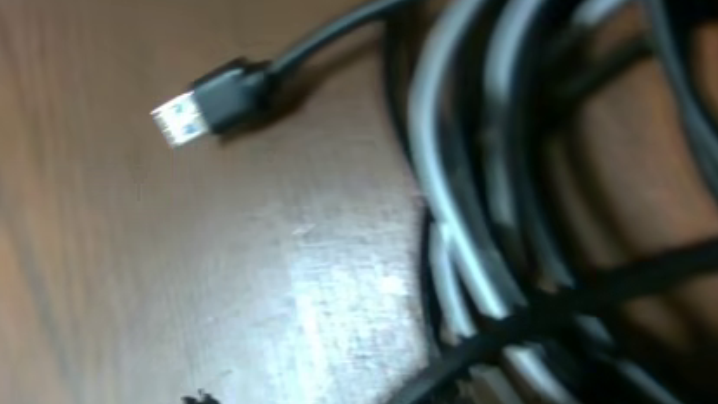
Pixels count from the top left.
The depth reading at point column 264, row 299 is 6 inches.
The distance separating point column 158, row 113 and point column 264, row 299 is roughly 3 inches.
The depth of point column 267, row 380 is 6 inches.
